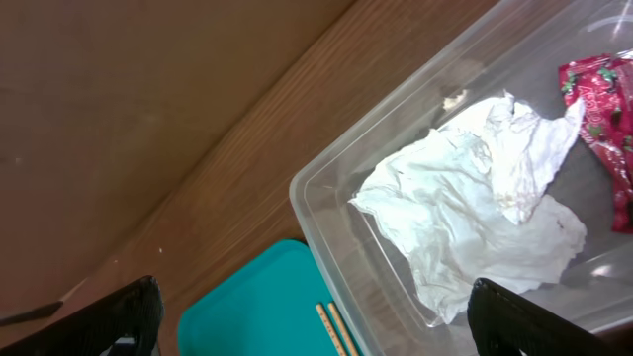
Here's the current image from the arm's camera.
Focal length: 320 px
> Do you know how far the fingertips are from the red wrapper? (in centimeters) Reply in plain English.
I estimate 28.0 centimeters.
